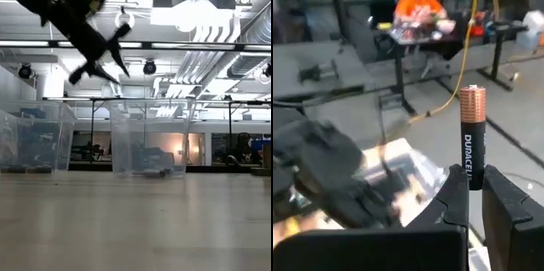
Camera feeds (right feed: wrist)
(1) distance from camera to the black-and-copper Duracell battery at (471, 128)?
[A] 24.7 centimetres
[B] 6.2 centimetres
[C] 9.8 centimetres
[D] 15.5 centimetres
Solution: C
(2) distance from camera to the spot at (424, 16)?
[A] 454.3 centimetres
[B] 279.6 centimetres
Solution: B
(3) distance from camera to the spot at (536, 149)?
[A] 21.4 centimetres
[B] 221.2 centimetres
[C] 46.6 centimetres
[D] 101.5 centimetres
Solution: B
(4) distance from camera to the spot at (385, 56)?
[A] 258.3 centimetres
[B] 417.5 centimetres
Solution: B
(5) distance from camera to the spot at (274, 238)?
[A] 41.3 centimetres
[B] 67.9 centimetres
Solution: B
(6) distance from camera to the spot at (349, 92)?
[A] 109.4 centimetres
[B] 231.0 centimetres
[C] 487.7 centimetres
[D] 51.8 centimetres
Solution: A
